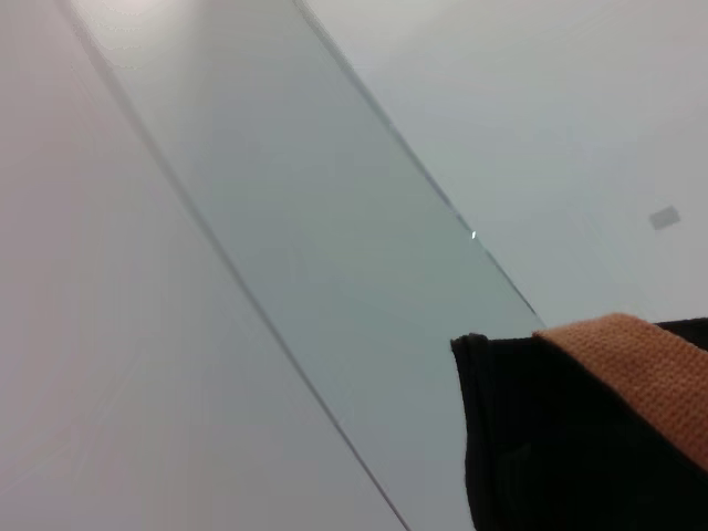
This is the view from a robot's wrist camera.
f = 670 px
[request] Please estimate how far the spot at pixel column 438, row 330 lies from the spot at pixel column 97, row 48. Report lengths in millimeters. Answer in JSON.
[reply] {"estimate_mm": 459}
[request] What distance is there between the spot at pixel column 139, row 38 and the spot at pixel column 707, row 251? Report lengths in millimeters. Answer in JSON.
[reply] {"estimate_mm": 674}
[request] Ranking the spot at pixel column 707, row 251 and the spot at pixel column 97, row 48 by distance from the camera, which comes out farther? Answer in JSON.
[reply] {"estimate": "spot at pixel column 707, row 251"}
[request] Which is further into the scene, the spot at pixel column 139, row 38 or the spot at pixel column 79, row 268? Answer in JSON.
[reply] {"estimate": "spot at pixel column 139, row 38"}
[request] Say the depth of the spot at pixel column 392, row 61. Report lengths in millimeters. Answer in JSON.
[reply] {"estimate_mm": 939}
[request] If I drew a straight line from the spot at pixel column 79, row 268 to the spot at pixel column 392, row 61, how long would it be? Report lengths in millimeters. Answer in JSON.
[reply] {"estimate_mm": 574}
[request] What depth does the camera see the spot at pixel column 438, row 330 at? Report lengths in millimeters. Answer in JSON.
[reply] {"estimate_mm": 757}
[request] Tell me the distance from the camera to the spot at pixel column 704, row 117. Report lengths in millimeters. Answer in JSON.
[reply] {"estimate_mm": 764}
